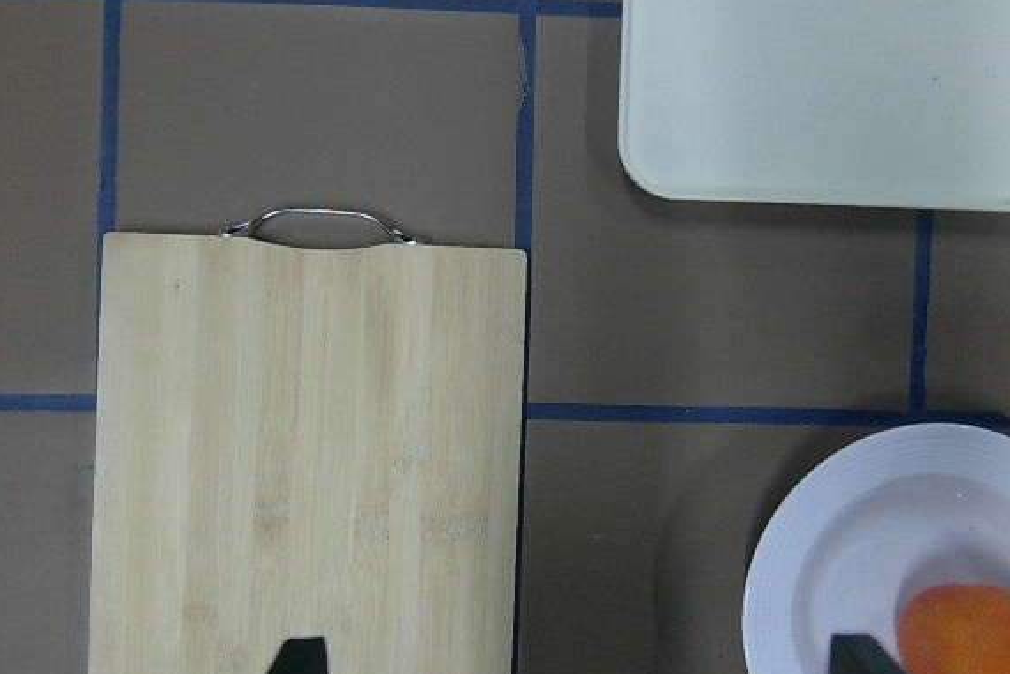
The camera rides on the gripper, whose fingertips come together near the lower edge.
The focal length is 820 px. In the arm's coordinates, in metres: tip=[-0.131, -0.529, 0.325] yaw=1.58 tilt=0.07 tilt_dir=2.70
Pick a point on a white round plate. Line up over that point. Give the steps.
White round plate: pixel (913, 510)
Going straight down, the gripper lands at: (513, 437)
Offset right in the image ≈ 0.237 m
Offset up in the image ≈ -0.046 m
Image right, in the arm's axes = (cos(yaw), sin(yaw)) = (cos(1.58), sin(1.58)) = (-0.009, 1.000)
Image up, in the arm's axes = (-sin(yaw), cos(yaw)) = (-1.000, -0.009)
Move = offset right × image right + offset up × image up = 0.237 × (-0.009, 1.000) + (-0.046) × (-1.000, -0.009) = (0.044, 0.237) m
New position = tip + move = (-0.131, -0.529) + (0.044, 0.237) = (-0.087, -0.292) m
Distance to move = √(0.044² + 0.237²) = 0.241 m
Lined up before moving (within 0.02 m)? 0.241 ≥ 0.02, so no
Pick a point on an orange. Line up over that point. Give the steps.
Orange: pixel (975, 648)
Going straight down, the gripper lands at: (513, 437)
Offset right in the image ≈ 0.242 m
Offset up in the image ≈ -0.107 m
Image right, in the arm's axes = (cos(yaw), sin(yaw)) = (cos(1.58), sin(1.58)) = (-0.009, 1.000)
Image up, in the arm's axes = (-sin(yaw), cos(yaw)) = (-1.000, -0.009)
Move = offset right × image right + offset up × image up = 0.242 × (-0.009, 1.000) + (-0.107) × (-1.000, -0.009) = (0.105, 0.243) m
New position = tip + move = (-0.131, -0.529) + (0.105, 0.243) = (-0.026, -0.286) m
Distance to move = √(0.105² + 0.243²) = 0.265 m
Lined up before moving (within 0.02 m)? 0.265 ≥ 0.02, so no
